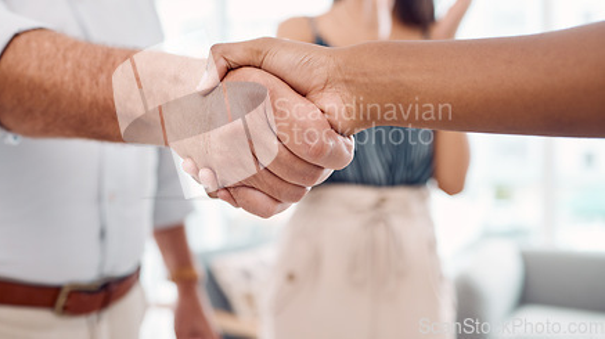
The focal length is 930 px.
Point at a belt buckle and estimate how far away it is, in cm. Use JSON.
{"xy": [69, 291], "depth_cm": 120.4}
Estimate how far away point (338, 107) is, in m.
0.920
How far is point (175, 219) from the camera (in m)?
1.579
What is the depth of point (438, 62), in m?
0.874
